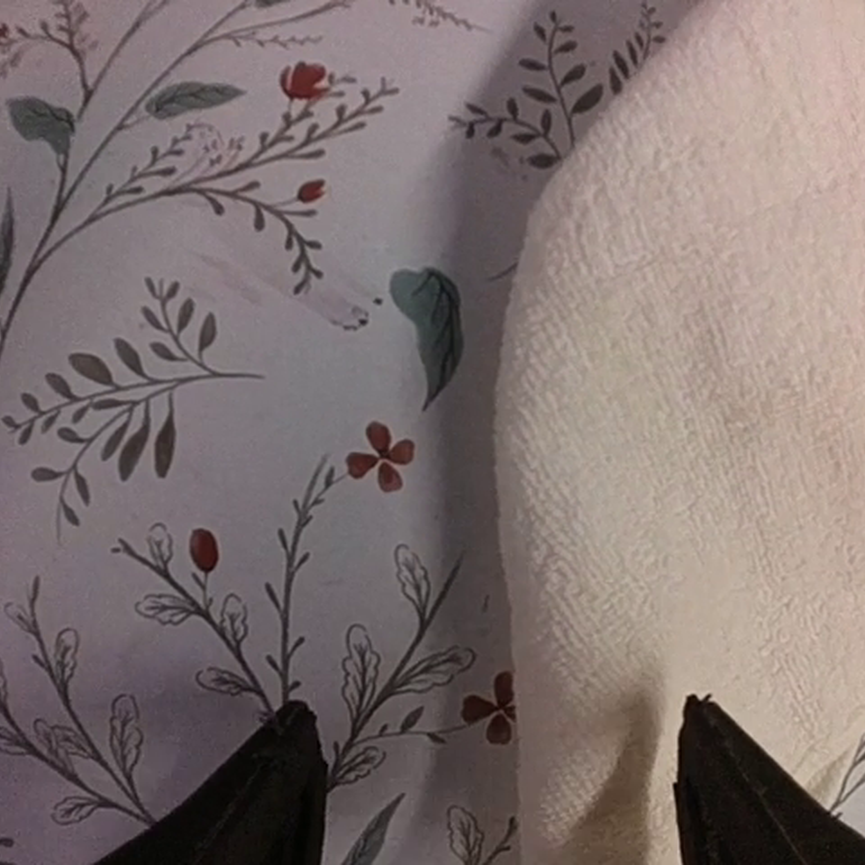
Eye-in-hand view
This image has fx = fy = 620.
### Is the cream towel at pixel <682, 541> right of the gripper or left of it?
I'd say right.

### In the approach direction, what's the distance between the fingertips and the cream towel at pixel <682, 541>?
About 3.1cm.

